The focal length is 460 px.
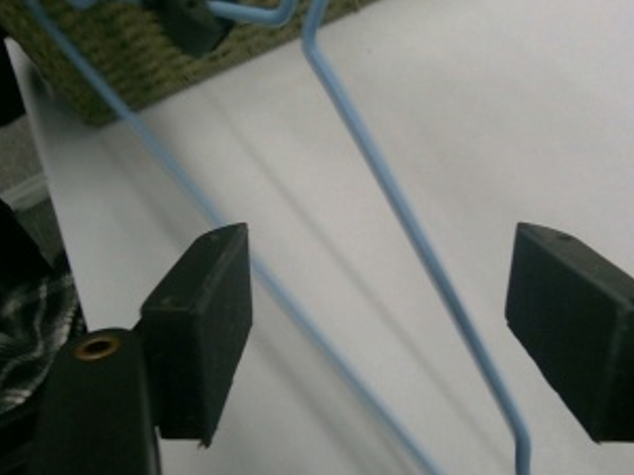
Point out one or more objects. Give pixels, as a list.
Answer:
- hanger [408,225]

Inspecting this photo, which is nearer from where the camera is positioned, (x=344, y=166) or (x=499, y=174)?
(x=499, y=174)

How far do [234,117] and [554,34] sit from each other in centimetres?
25.0

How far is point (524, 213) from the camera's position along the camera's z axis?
273mm

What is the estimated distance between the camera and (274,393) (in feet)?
0.813

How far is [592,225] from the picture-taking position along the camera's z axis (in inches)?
10.29

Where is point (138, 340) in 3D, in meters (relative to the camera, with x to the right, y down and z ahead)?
(-0.027, 0.016, 0.071)

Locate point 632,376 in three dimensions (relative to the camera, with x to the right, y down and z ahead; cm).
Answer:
(4.9, 2.2, 6.9)

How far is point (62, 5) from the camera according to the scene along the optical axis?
301 mm

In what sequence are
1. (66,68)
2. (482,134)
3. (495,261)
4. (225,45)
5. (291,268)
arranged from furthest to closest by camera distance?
(225,45) > (66,68) > (482,134) > (291,268) > (495,261)

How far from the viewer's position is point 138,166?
13.48 inches

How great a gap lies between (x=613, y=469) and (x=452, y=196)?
165mm

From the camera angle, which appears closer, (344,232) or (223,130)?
(344,232)

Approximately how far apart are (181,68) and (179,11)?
22.0cm

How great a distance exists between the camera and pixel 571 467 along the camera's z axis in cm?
20.6

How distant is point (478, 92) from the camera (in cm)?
32.4

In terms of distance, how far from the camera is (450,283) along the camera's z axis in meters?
0.259

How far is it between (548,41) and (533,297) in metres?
0.321
